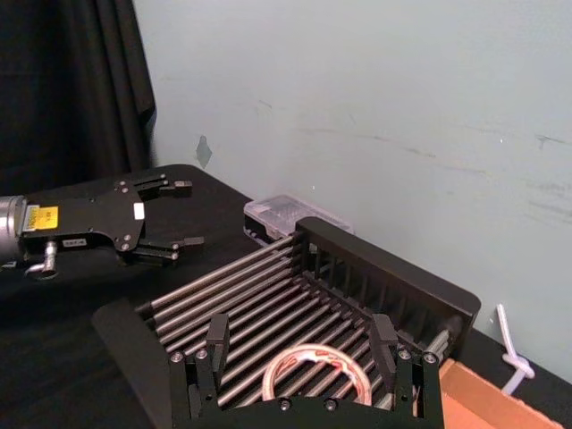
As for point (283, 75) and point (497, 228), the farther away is point (283, 75).
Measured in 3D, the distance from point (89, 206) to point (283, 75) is 344 mm.
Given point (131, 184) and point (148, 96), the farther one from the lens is point (148, 96).
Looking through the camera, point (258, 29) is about 549 mm away.
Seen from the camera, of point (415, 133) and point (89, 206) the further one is point (415, 133).
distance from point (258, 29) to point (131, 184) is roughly 343 mm
